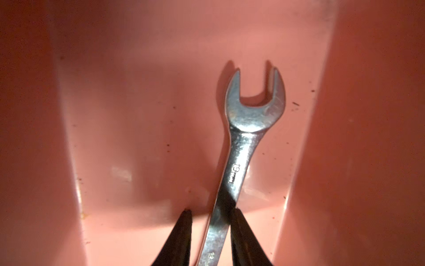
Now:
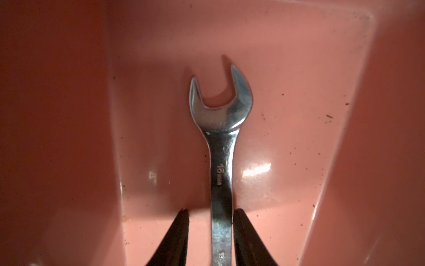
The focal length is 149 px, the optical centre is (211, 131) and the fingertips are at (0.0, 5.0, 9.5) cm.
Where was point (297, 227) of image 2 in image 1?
[270, 220]
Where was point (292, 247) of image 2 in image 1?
[265, 241]
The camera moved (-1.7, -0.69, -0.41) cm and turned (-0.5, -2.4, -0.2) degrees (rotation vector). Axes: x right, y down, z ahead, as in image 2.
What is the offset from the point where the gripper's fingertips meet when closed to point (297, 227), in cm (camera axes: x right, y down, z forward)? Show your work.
Match in image 1: (270, 220)
Lens distortion: small
Corrected for the turn = (270, 220) rotated by (0.5, 2.4, 0.2) degrees = (277, 220)
Disparity in x = 277 - 297 = -20 px
Pixels from centre = 277 - 211 = 66 px
Depth = (focal length * move right - pixels from centre * move ahead) / disparity = (149 * (-1.7) - 66 * (-0.41)) / (-20) = (-253.3 - (-27.06)) / (-20) = -226.24 / (-20) = 11.3 cm
Right of the camera ≈ 6.6 cm
Down from the camera ≈ 6.8 cm
From the fingertips = (right, down, depth) - fingertips = (6.6, 6.8, 11.3) - (0.0, 5.0, 9.5) = (6.6, 1.8, 1.8) cm
Would closing now pinch that exact spot? no
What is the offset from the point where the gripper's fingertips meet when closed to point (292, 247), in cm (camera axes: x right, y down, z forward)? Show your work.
Match in image 1: (265, 241)
Lens distortion: small
Corrected for the turn = (265, 241) rotated by (0.5, 2.4, 0.2) degrees = (271, 241)
Disparity in x = 271 - 292 = -21 px
Pixels from centre = 271 - 211 = 60 px
Depth = (focal length * move right - pixels from centre * move ahead) / disparity = (149 * (-1.7) - 60 * (-0.41)) / (-21) = (-253.3 - (-24.6)) / (-21) = -228.7 / (-21) = 10.9 cm
Right of the camera ≈ 6.0 cm
Down from the camera ≈ 7.9 cm
From the fingertips = (right, down, depth) - fingertips = (6.0, 7.9, 10.9) - (0.0, 5.0, 9.5) = (6.0, 2.9, 1.4) cm
Would closing now pinch that exact spot? no
